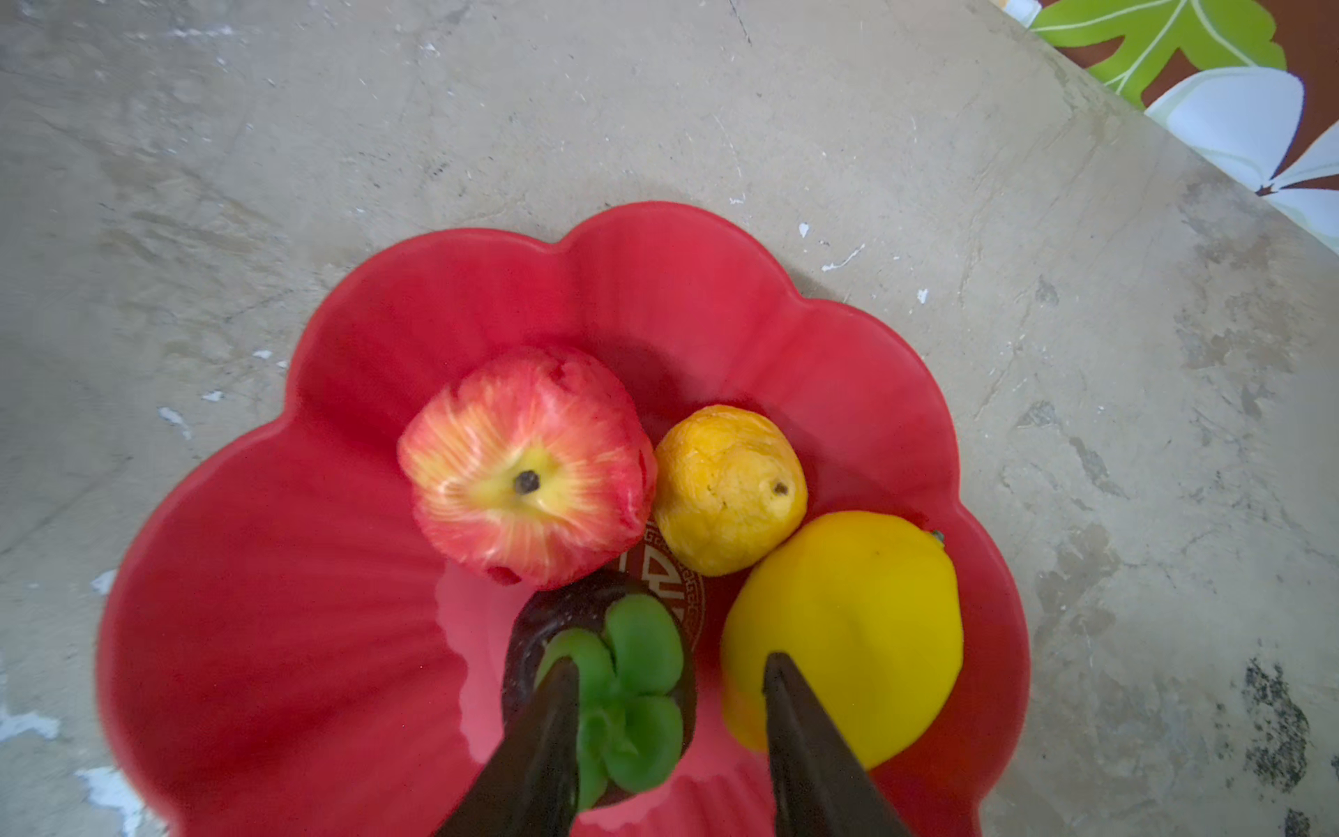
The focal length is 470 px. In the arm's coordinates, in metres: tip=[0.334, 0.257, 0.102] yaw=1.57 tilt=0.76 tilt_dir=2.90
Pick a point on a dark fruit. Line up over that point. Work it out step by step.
Dark fruit: pixel (528, 636)
Spot straight below the gripper: (639, 656)
Error right in the image: about -0.029 m
Error up in the image: about 0.003 m
Image right, in the arm's axes = (cos(yaw), sin(yaw)) = (cos(1.57), sin(1.57)) = (0.001, 1.000)
Image up, in the arm's axes = (-sin(yaw), cos(yaw)) = (-1.000, 0.001)
Move = error right * image right + error up * image up = -0.029 * (0.001, 1.000) + 0.003 * (-1.000, 0.001) = (-0.003, -0.029) m
Target = tip + move = (0.334, 0.257) + (-0.003, -0.029) = (0.331, 0.228) m
Distance to move = sqrt((-0.003)^2 + (-0.029)^2) = 0.029 m
Lined up already (within 0.02 m)? 0.029 >= 0.02, so no
